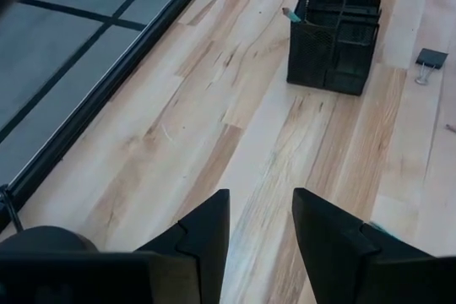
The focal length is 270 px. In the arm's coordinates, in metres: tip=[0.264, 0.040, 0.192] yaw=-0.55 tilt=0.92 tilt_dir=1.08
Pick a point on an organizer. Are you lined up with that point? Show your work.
Organizer: pixel (334, 42)
Spot straight below the gripper: (264, 279)
Offset right in the picture ≈ 0.096 m
Offset up in the picture ≈ 0.243 m
Picture right, in the arm's axes = (cos(yaw), sin(yaw)) = (cos(-0.55), sin(-0.55)) = (0.853, -0.523)
Picture up, in the arm's axes = (-sin(yaw), cos(yaw)) = (0.523, 0.853)
Move = offset right · picture right + offset up · picture up = 0.096 · (0.853, -0.523) + 0.243 · (0.523, 0.853) = (0.209, 0.157) m
New position = tip + move = (0.264, 0.040) + (0.209, 0.157) = (0.473, 0.197) m
Length of the move = √(0.209² + 0.157²) = 0.261 m
Lined up (within 0.02 m)? 0.261 ≥ 0.02, so no
